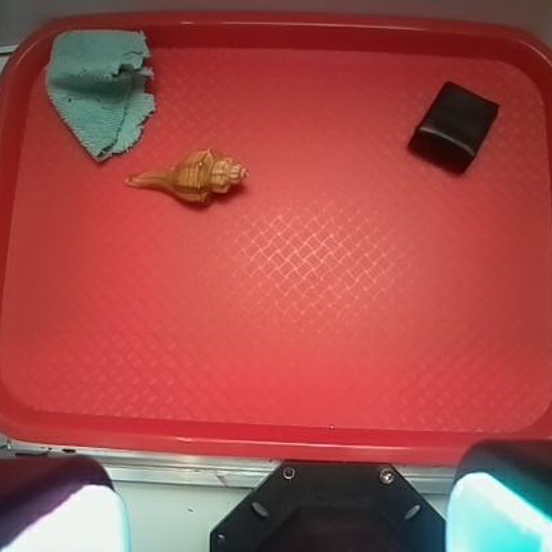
the cloth seen at column 101, row 88 width estimate (centimetres): 7.3
the cloth seen at column 101, row 88 observed depth (centimetres): 30.2
